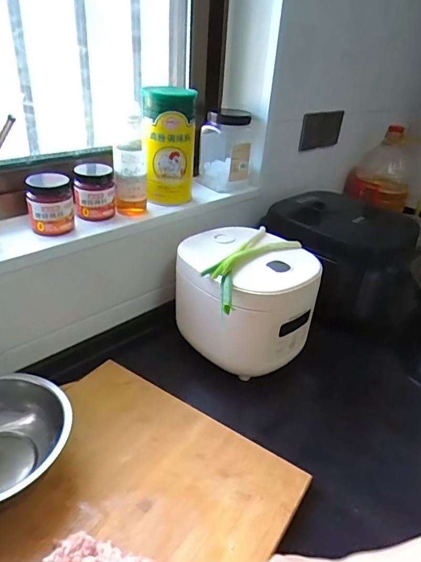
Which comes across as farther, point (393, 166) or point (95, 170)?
point (393, 166)

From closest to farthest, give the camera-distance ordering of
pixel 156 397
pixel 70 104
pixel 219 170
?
pixel 156 397
pixel 219 170
pixel 70 104

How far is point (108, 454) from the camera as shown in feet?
1.889

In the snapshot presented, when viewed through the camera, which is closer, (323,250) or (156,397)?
(156,397)

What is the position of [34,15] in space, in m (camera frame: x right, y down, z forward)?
(-0.351, -0.529, 0.831)

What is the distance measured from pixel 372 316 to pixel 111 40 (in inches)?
33.18

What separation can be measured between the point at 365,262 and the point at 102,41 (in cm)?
74.3

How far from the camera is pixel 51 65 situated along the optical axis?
898 millimetres

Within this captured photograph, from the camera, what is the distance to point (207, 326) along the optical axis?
69.9 cm

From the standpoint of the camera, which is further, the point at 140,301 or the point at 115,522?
the point at 140,301

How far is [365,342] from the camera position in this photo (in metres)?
1.017

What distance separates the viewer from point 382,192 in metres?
1.117

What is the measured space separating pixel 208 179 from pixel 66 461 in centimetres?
60.0

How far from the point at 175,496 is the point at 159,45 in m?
1.048

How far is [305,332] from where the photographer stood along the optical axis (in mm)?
720

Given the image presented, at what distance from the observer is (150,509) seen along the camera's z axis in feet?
1.686

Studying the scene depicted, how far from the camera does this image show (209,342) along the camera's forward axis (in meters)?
0.709

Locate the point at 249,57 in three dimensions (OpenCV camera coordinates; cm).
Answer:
(9.3, -53.1, 99.1)

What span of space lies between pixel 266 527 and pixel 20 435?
0.352m

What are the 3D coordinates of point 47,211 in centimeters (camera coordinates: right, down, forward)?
(-25.3, -10.8, 64.8)

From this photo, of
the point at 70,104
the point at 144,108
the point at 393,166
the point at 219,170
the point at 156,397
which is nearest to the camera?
the point at 156,397

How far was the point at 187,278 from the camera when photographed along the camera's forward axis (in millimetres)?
713

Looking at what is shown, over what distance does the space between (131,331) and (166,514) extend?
0.404 meters
